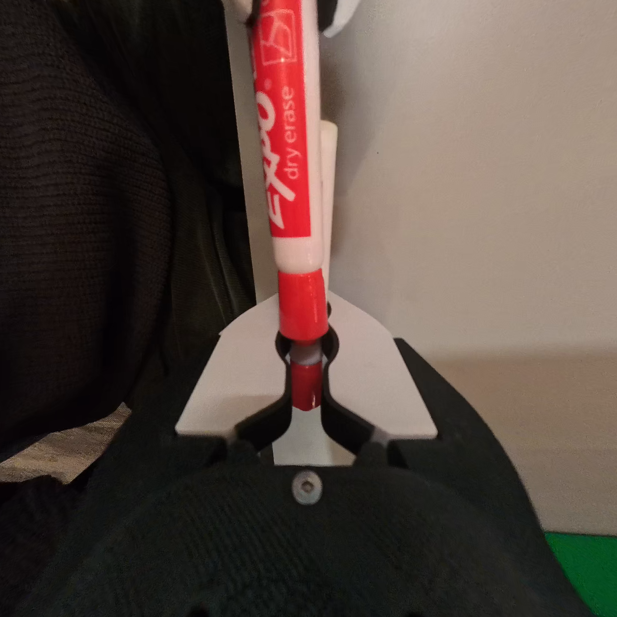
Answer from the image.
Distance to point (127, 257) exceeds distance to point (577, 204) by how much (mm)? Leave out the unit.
63

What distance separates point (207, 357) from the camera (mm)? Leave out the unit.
86

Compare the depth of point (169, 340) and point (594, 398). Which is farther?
point (169, 340)

